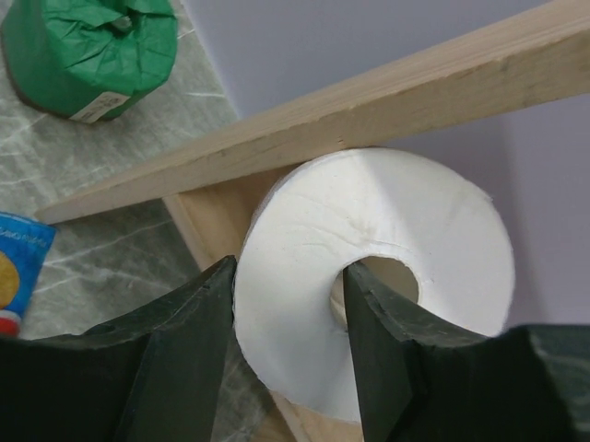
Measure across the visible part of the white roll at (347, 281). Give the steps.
Actual span ~ 10.8 cm
Endpoints: (241, 349), (487, 194)
Apparent span = sqrt((487 - 241)**2 + (349 - 194)**2) = 291 px
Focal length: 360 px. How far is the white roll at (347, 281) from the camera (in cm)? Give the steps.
Distance from the camera = focal length * actual span / apparent span = 360 * 10.8 / 291 = 13.4 cm
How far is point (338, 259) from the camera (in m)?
0.13
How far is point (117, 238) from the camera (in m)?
0.38
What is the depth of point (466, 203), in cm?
13.2
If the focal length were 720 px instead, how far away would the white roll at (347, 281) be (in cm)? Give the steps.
Distance from the camera = focal length * actual span / apparent span = 720 * 10.8 / 291 = 26.7 cm
